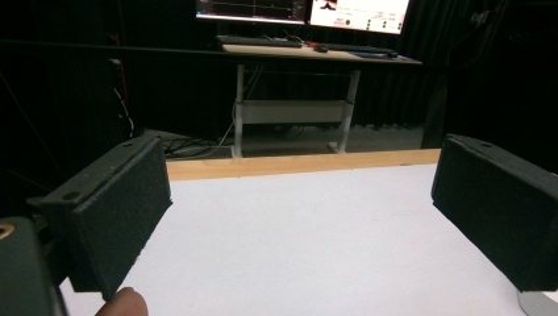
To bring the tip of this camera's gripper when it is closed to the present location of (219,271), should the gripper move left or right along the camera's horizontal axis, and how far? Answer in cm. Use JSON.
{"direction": "left", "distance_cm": 7.1}

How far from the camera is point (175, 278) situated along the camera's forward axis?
10.89 inches

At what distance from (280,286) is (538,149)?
106.8cm

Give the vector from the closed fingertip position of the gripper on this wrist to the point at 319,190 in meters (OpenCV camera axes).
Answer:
(0.052, 0.048, 0.335)

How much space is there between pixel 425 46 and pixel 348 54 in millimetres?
1482

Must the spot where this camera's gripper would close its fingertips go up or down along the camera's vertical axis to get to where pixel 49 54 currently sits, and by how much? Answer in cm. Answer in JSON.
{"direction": "up", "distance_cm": 34.9}

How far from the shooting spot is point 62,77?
118.1 cm

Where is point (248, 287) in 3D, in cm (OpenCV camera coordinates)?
(-3.0, 12.5, 27.5)

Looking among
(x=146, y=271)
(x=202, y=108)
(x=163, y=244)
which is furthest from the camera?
(x=202, y=108)

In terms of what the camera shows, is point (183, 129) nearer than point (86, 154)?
No

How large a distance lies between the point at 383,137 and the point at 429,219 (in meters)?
2.477

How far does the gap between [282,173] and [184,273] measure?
0.259 meters

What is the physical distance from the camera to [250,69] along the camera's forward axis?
220.9 cm

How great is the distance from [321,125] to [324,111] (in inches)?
25.36

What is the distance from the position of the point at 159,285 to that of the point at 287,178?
0.835 feet

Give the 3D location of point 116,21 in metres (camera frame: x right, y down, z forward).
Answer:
(-1.036, -0.869, 1.803)

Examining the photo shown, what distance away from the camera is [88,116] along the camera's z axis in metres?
1.317

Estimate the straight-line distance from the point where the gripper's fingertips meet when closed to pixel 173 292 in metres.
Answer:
0.222

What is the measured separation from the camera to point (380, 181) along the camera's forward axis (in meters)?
0.490

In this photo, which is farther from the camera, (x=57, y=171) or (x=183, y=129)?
(x=183, y=129)

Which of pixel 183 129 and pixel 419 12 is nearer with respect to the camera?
pixel 183 129

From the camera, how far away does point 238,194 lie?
1.374 ft

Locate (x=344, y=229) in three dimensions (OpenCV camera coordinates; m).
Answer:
(0.083, 0.091, 0.364)

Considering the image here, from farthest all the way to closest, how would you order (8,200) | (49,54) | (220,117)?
(220,117), (8,200), (49,54)

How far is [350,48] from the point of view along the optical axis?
1.666 meters

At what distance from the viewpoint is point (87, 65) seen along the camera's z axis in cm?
124.2

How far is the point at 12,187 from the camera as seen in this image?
3.759 ft
